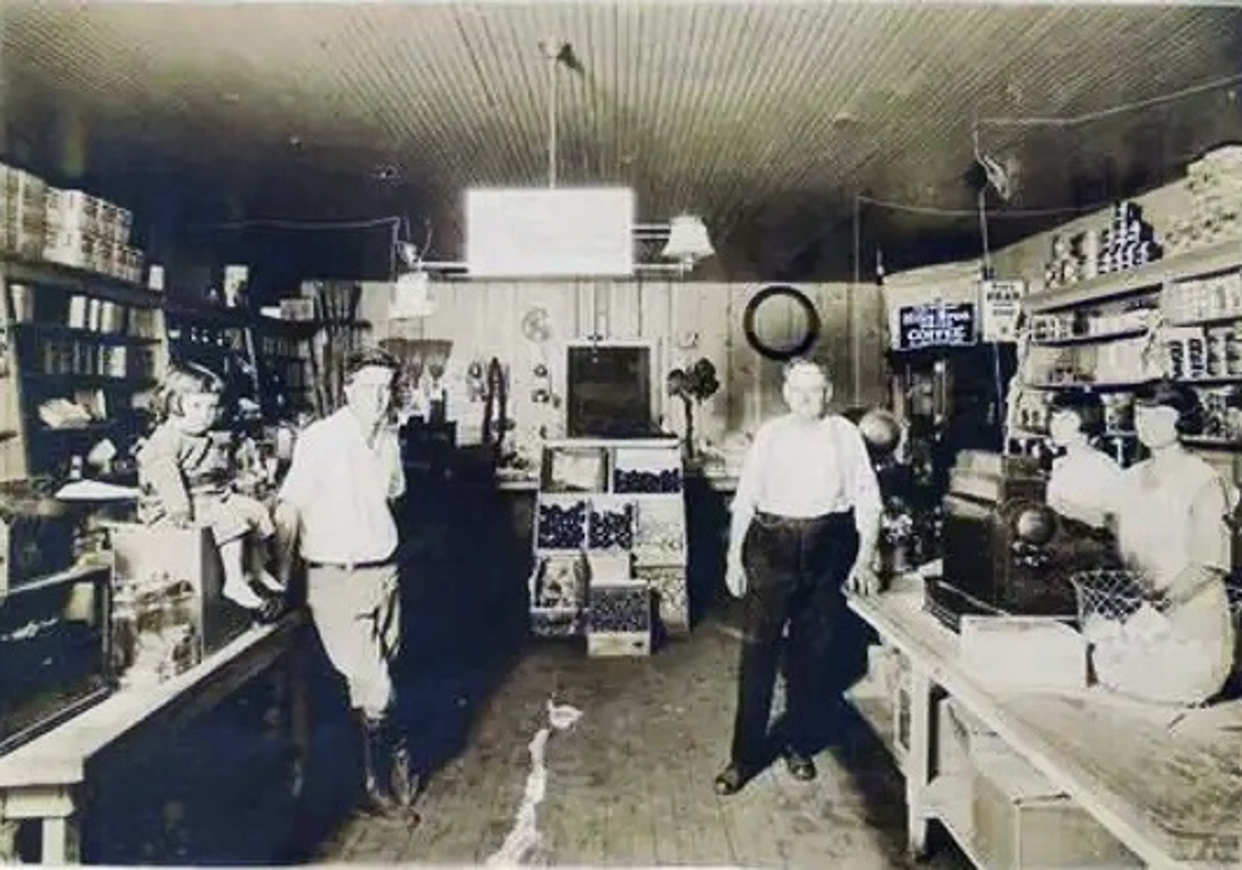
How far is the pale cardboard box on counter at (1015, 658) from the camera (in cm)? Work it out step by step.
Edges: (958, 652), (1087, 655)
Real span ≈ 28.1 cm
Span in the image = √((1087 - 958)² + (655 - 652)²) = 129 px
Focal length ≈ 1020 px
Distance = focal length · real span / span in the image = 1020 · 28.1 / 129 = 222.2 cm
